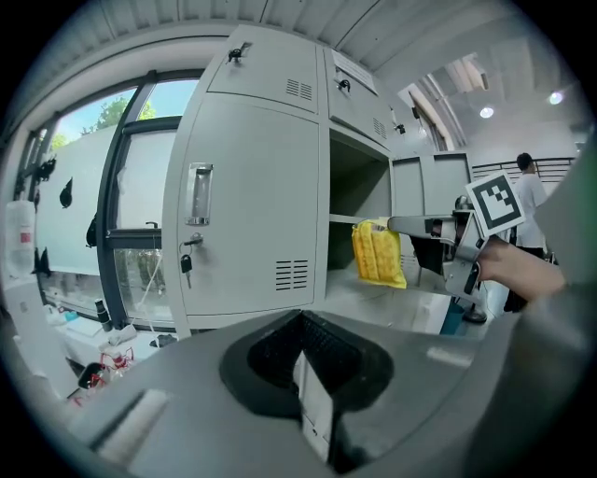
- distance from camera to the point at (255,134)?
A: 8.8in
B: 4.5in
- A
- Find the depth of the point at (308,144).
A: 10.5in
B: 22.0in
- A
- How far from the camera would you say the point at (186,325) is?
A: 4.7in
B: 7.7in
- B
